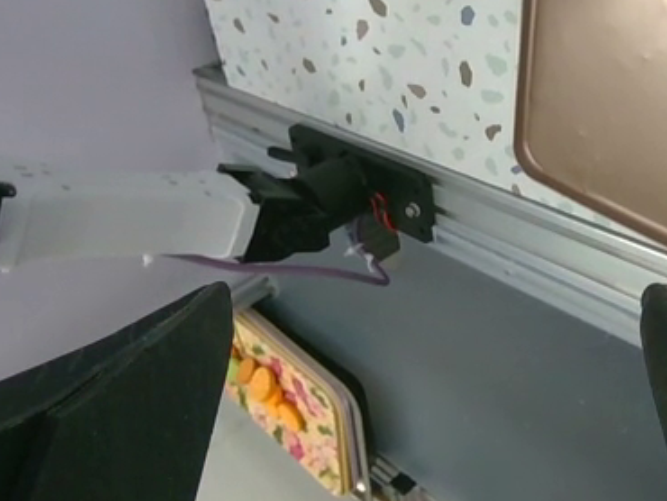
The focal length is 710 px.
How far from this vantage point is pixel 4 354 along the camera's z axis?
0.86m

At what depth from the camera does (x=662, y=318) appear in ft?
0.42

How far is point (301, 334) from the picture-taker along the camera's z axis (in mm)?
1021

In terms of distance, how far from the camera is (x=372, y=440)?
0.98 meters

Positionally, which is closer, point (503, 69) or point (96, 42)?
point (503, 69)

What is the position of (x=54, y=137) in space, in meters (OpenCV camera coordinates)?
(-0.294, -0.122, 0.802)

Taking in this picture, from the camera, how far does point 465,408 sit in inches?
29.68

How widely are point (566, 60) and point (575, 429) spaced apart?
341 millimetres

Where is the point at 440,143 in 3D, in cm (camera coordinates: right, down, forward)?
(8.9, -8.9, 57.8)

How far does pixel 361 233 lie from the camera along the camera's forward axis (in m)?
0.73

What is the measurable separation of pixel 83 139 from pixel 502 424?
1.789 feet

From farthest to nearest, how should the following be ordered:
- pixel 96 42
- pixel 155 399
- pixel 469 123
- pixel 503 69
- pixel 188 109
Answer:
pixel 188 109
pixel 96 42
pixel 469 123
pixel 503 69
pixel 155 399

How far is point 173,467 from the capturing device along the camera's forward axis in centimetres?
12.4

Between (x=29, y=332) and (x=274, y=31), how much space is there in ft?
1.48

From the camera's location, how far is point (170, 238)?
53.6 centimetres

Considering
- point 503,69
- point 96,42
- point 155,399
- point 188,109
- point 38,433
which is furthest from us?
point 188,109

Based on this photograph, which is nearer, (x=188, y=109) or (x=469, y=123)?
(x=469, y=123)

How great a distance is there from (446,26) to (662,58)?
17.5 cm

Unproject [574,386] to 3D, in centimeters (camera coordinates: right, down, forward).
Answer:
(20.4, 11.6, 58.5)

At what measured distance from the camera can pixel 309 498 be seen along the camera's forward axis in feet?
8.62

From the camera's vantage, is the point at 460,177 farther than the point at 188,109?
No

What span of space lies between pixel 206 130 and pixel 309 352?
13.40 inches

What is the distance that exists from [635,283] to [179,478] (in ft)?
1.39
